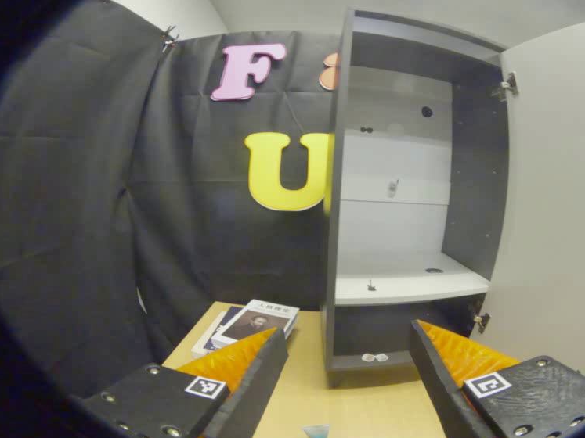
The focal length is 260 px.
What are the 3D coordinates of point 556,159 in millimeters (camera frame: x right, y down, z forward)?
(197, -51, 104)

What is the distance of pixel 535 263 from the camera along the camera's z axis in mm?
127

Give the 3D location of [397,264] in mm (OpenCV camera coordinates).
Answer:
(120, 62, 268)

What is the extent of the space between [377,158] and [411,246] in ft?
0.477

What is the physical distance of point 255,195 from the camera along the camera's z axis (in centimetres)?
42.2

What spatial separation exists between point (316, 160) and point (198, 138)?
0.229 metres

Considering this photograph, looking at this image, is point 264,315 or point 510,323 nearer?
point 510,323

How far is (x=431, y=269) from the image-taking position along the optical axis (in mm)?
245

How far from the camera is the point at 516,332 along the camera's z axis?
0.130 m

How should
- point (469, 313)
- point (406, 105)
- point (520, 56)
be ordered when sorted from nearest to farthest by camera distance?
point (520, 56), point (469, 313), point (406, 105)

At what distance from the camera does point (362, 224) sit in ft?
1.028

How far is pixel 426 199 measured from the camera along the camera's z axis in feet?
0.985

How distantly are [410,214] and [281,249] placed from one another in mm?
230

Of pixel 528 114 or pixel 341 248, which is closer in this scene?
pixel 528 114

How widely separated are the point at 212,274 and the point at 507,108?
0.525 m

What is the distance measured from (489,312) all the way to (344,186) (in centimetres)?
24.2

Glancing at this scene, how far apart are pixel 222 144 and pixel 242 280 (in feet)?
0.920

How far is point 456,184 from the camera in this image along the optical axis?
27.4cm

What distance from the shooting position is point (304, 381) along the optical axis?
0.259 meters

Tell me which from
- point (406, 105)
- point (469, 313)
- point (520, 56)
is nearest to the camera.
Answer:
point (520, 56)

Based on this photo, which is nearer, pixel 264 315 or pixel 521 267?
pixel 521 267

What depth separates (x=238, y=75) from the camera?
41.7 cm

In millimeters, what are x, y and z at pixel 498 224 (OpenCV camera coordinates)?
(201, 9, 186)
